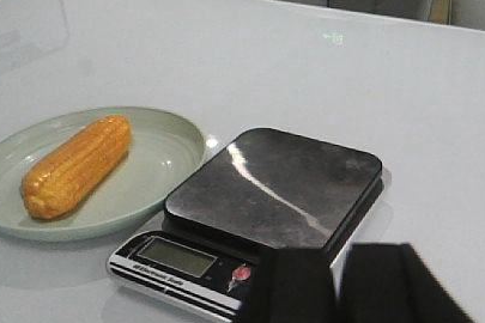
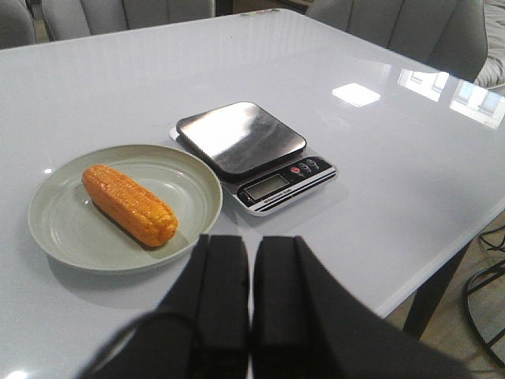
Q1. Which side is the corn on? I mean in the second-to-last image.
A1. left

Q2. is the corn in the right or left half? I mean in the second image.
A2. left

